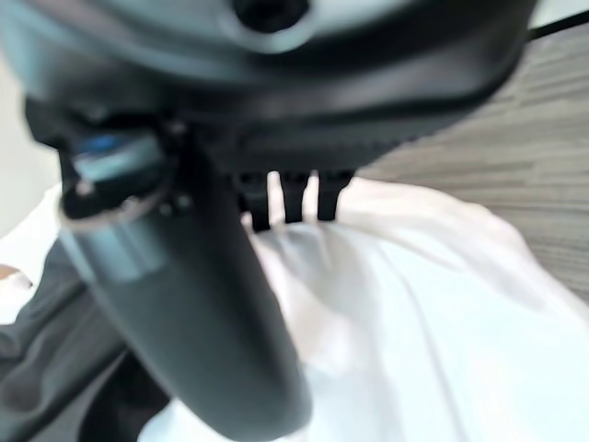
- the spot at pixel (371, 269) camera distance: 15 centimetres
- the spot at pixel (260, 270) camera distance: 7 centimetres
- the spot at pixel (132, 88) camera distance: 5 centimetres
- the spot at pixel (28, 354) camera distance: 17 centimetres
